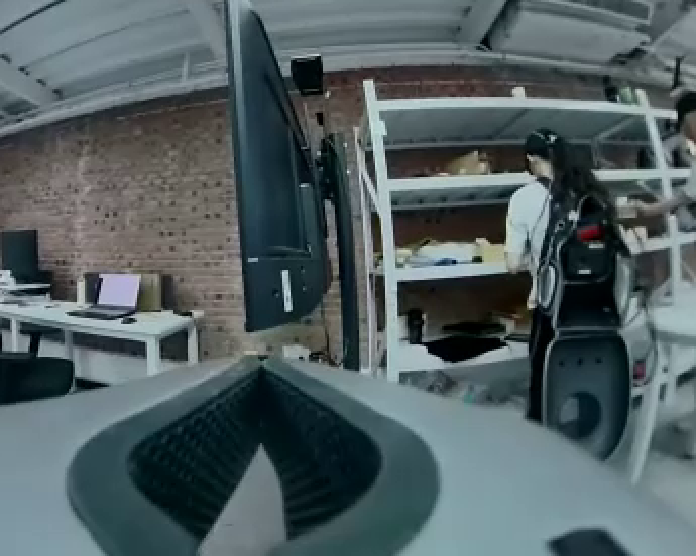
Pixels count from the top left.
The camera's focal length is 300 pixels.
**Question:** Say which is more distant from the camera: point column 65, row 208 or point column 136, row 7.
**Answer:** point column 65, row 208

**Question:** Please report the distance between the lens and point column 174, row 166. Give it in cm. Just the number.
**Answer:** 195

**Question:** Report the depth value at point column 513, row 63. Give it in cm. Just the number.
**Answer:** 199

